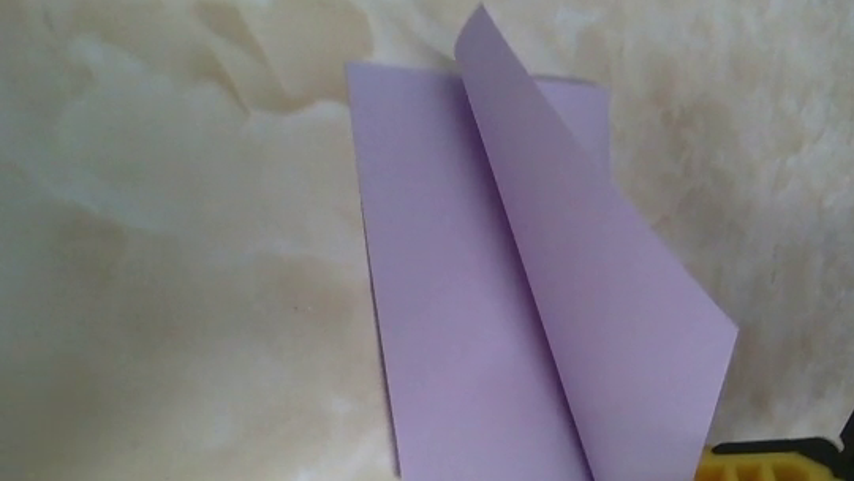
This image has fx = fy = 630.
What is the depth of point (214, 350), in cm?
12.0
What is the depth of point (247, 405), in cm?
12.6
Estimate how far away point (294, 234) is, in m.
0.131
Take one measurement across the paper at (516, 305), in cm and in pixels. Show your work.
Actual size ≈ 7.5 cm
Edges: (380, 326), (691, 280)
Size in pixels = √((691 − 380)² + (326 − 280)²) = 314 px
